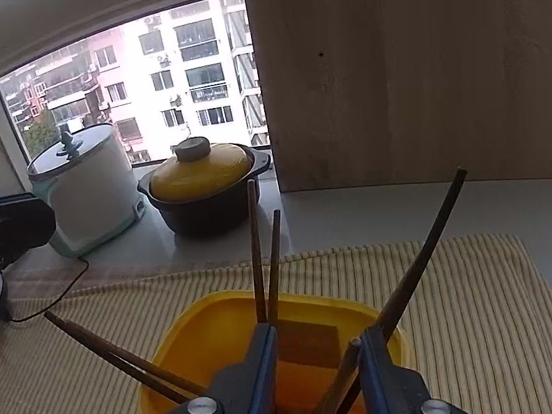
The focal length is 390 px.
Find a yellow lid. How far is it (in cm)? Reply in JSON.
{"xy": [202, 168], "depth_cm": 49.2}
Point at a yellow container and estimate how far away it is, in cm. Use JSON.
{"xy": [206, 340], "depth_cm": 24.7}
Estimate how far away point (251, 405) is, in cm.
8.0
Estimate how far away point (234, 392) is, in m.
0.09
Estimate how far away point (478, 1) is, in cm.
40.2
